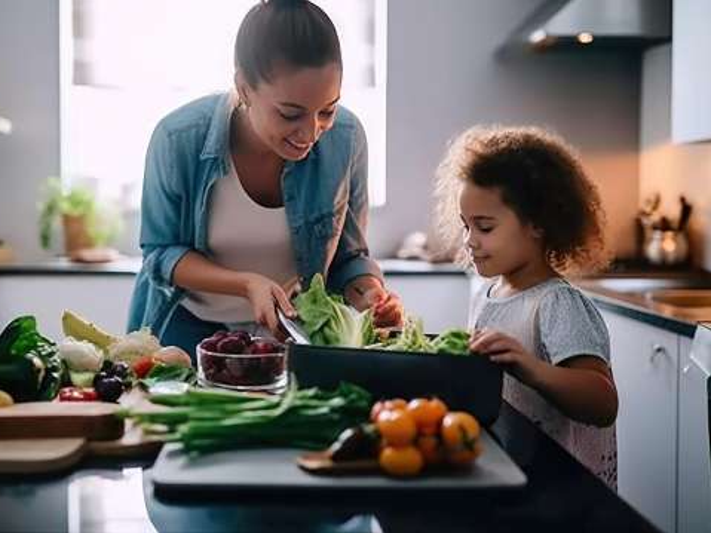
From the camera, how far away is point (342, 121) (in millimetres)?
2133

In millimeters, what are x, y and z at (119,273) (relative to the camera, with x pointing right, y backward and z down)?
(-841, -3730, 26)

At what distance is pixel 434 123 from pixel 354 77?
38 centimetres

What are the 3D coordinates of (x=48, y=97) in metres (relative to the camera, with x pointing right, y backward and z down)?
(-1.23, -4.18, -0.68)

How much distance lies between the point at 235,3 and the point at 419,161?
99cm

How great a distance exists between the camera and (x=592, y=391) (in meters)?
1.46

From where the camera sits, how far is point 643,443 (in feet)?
8.97

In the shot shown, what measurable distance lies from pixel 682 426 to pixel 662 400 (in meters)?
0.12

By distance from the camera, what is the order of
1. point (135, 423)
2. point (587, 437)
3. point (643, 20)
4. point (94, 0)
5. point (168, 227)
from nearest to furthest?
point (135, 423)
point (587, 437)
point (168, 227)
point (643, 20)
point (94, 0)

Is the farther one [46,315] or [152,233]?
[46,315]

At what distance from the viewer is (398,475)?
3.38ft

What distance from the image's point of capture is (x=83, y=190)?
159 inches

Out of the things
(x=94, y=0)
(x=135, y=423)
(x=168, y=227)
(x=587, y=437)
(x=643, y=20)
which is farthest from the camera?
(x=94, y=0)

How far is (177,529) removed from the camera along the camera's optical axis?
917mm

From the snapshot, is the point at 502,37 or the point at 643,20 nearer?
the point at 643,20

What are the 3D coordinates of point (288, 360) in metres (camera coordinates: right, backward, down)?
(-0.08, -1.27, 0.11)

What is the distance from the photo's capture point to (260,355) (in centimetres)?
149

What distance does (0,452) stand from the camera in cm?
113

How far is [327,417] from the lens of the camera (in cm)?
113

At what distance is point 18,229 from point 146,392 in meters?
2.94

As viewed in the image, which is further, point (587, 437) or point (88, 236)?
point (88, 236)

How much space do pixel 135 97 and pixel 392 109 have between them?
1055 mm

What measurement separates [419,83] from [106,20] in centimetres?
130
